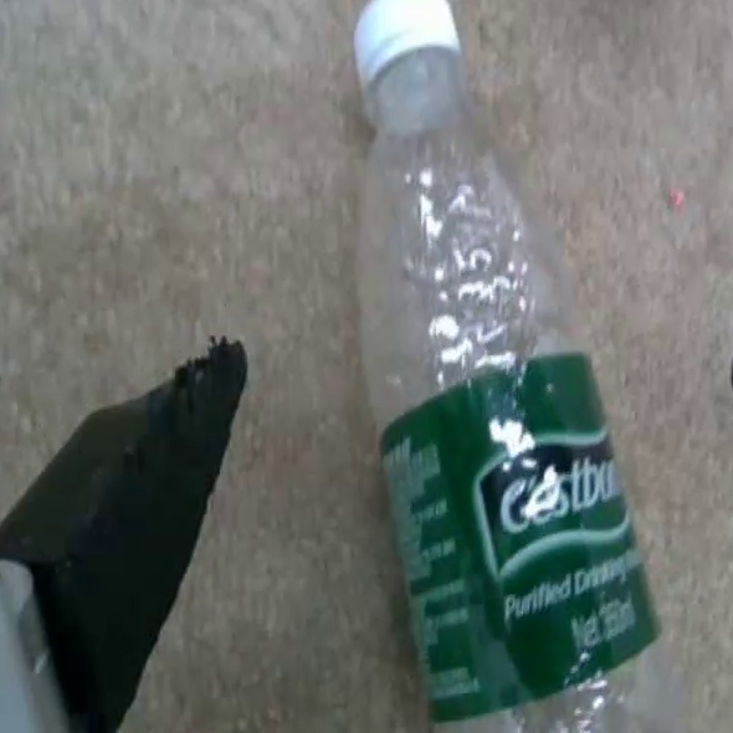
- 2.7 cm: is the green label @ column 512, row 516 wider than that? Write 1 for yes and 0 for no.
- 1
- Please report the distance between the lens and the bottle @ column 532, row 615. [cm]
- Roughly 13.6 cm.
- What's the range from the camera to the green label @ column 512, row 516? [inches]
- Roughly 5.5 in.
